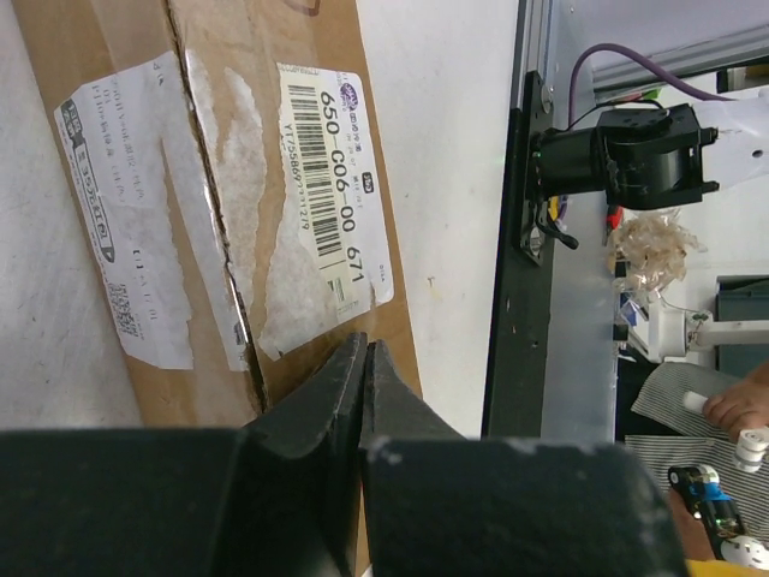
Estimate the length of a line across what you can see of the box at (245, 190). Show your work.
Actual size ≈ 9.5 cm
Endpoints: (82, 221), (383, 165)
Apparent size = sqrt((383 - 82)^2 + (221 - 165)^2) = 306 px
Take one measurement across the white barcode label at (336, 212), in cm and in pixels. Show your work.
Actual size ≈ 7.3 cm
Endpoints: (314, 69), (353, 316)
Apparent size = sqrt((353 - 314)^2 + (316 - 69)^2) = 250 px
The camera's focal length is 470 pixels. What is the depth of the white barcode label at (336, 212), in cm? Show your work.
Distance = focal length * actual size / apparent size = 470 * 7.3 / 250 = 13.7 cm
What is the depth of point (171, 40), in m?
0.101
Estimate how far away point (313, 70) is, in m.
0.133
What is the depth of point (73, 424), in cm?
14.9
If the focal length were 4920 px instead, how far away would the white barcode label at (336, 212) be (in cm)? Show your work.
Distance = focal length * actual size / apparent size = 4920 * 7.3 / 250 = 143.7 cm
